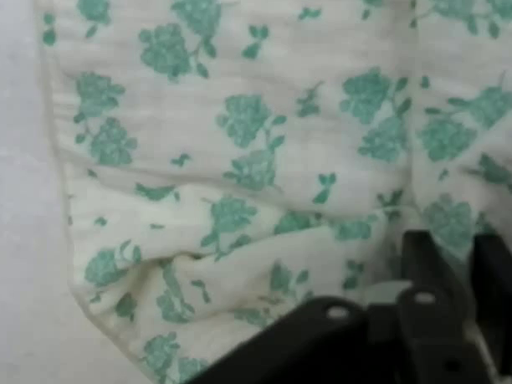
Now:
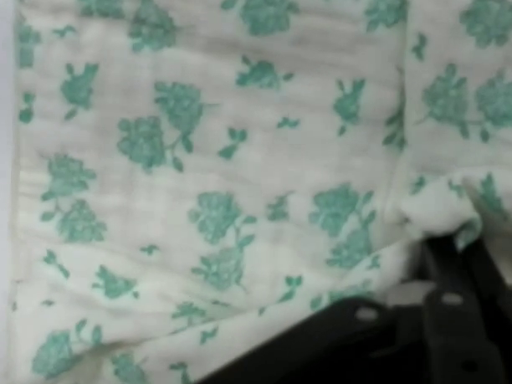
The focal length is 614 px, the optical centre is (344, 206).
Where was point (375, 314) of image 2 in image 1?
on the gripper
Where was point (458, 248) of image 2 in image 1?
moved
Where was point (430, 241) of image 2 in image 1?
moved
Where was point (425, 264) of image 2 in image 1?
moved
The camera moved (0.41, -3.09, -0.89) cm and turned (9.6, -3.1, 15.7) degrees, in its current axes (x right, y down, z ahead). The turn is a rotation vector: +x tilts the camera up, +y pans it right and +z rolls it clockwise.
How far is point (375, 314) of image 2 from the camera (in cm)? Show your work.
In image 1: it moves with the camera, so can't triangulate
Depth: about 11.9 cm
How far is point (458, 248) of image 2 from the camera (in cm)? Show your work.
In image 1: it moved, so can't triangulate
Depth: about 15.6 cm
